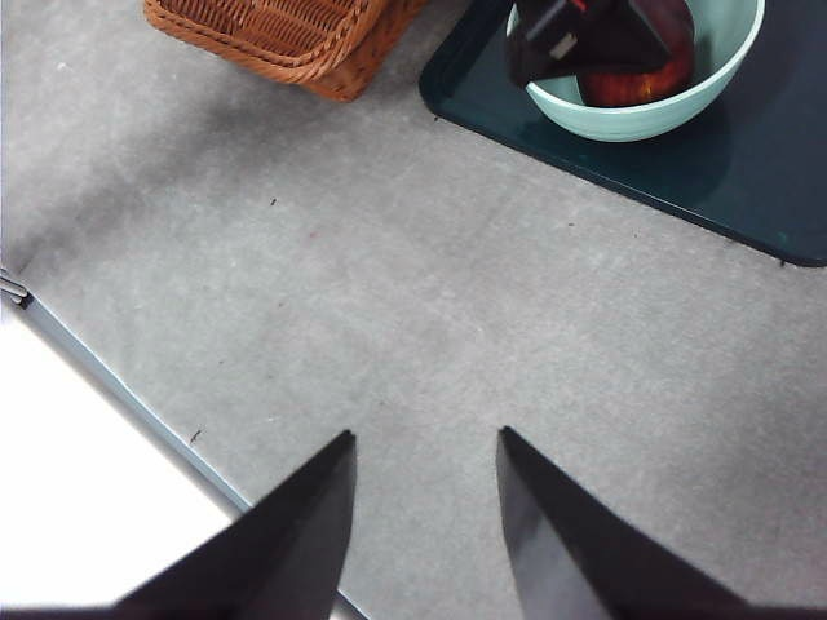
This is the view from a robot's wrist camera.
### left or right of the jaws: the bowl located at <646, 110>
Right, no doubt.

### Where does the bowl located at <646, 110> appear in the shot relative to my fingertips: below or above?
The bowl located at <646, 110> appears above the fingertips in the shot.

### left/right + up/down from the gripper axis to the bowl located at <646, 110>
You'd move 10.1 centimeters to the right and 6.0 centimeters up.

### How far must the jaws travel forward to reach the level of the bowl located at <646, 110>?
Approx. 17.7 centimeters.

